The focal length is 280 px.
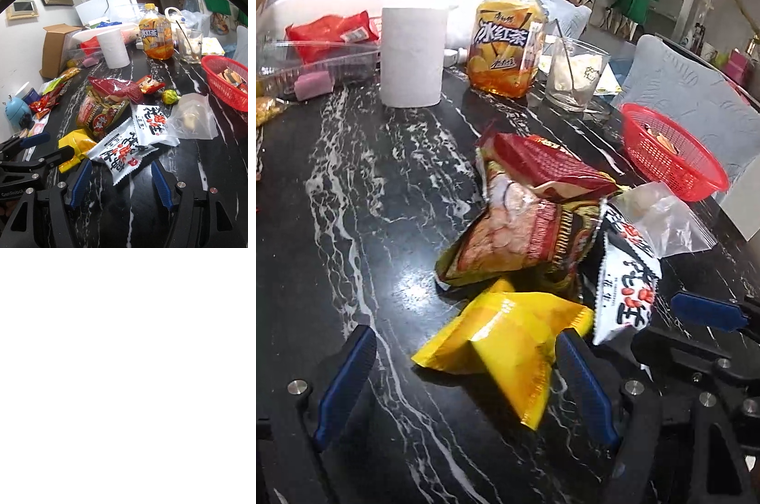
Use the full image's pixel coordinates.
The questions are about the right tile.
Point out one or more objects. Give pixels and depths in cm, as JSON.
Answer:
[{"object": "yellow packet", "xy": [511, 349], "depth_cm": 11.5}]

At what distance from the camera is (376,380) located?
4.75 inches

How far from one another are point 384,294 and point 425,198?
85mm

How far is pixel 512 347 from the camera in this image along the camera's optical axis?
115mm

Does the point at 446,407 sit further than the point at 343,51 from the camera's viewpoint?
No

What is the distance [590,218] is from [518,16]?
299mm

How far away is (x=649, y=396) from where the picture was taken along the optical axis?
0.231 feet

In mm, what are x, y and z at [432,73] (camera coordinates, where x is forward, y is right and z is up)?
(270, -79, 207)

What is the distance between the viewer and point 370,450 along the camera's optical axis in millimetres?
98

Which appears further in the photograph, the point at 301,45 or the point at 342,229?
the point at 301,45

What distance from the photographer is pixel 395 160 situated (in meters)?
0.224

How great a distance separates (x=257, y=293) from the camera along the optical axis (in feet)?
0.398

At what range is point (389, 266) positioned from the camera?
0.532 ft

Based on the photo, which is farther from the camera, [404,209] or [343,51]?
[343,51]

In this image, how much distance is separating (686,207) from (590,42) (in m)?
2.211

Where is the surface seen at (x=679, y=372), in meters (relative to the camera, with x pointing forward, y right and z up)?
(0.100, 0.078, -0.051)

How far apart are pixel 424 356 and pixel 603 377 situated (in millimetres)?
82

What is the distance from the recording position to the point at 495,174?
0.149 meters
